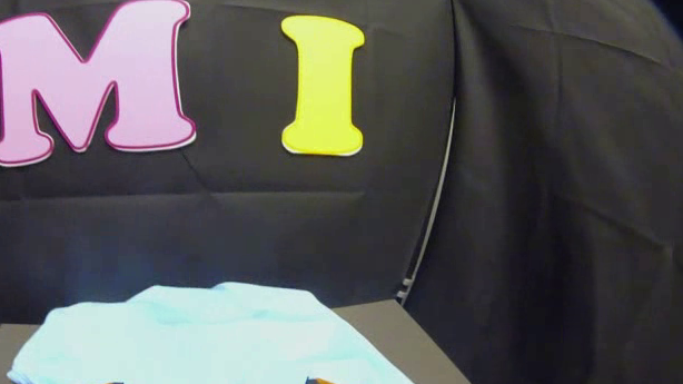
Between the grey table @ column 396, row 328 and the pale blue shirt @ column 219, row 383, the nearer to the camera turns out to be the pale blue shirt.
Along the camera's viewing axis, the surface at column 379, row 252 is 833 mm out.
From the lens, the surface at column 215, row 143 is about 592 mm away.
Of the surface at column 518, row 173 and the surface at column 446, row 268, the camera is closer to the surface at column 518, row 173.
